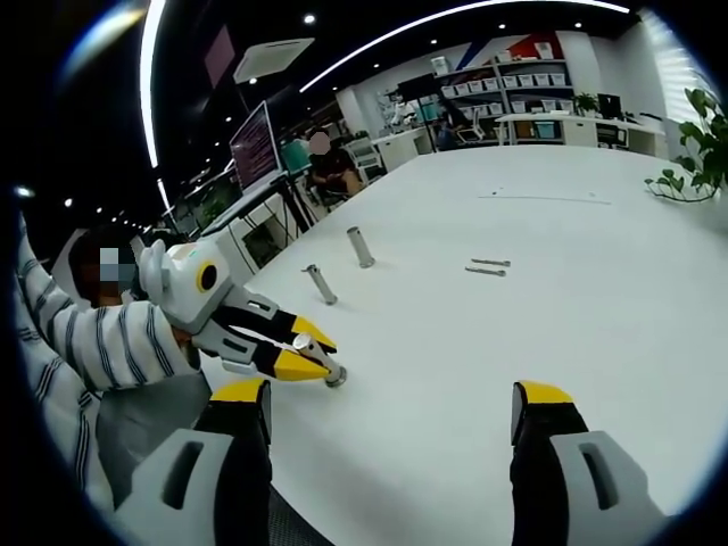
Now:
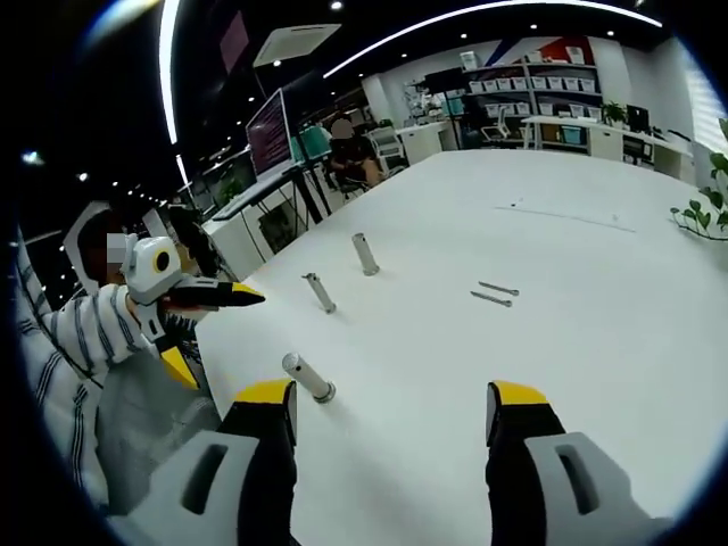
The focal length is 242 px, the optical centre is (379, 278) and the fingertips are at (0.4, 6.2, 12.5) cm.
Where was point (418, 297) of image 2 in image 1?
[415, 280]
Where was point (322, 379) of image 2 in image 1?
[334, 362]
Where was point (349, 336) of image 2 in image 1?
[354, 321]
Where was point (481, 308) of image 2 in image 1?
[475, 282]
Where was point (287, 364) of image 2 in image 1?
[299, 343]
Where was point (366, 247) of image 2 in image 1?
[361, 240]
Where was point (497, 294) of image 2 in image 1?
[490, 267]
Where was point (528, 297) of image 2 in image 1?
[519, 268]
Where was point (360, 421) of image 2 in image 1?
[373, 403]
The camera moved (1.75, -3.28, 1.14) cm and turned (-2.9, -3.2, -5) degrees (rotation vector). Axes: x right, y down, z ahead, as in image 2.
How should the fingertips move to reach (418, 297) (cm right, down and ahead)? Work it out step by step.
In image 1: (415, 280)
Lens distortion: small
Corrected for the turn = (415, 280) rotated by (2.9, 3.2, 5) degrees = (429, 271)
Parallax in y = 271 − 297 = -26 px
Pixels from centre = 271 − 278 = -7 px
Depth = (focal length × move down − pixels from centre × move ahead) ÷ parallax = (242 × (-3.28) − (-7) × 1.14) ÷ (-26) = (-793.76 − (-7.98)) ÷ (-26) = -785.78 ÷ (-26) = 30.2 cm
Right of the camera = (x − centre x) × depth ÷ focal length = (418 − 379) × 30.2 ÷ 242 = 4.9 cm
Down from the camera = (y − centre y) × depth ÷ focal length = (297 − 278) × 30.2 ÷ 242 = 2.4 cm
From the fingertips = (right, down, depth) − fingertips = (4.9, 2.4, 30.2) − (0.4, 6.2, 12.5) = (4.5, -3.8, 17.7) cm
Between the fingers? no
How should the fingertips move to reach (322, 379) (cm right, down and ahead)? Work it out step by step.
In image 1: (334, 362)
Lens distortion: too large to triangulate
Depth ≈ 22.3 cm
Right of the camera ≈ -5.7 cm
Down from the camera ≈ 10.1 cm
From the fingertips = (right, down, depth) − fingertips = (-5.7, 10.1, 22.3) − (0.4, 6.2, 12.5) = (-6.1, 3.9, 9.8) cm
Between the fingers? no
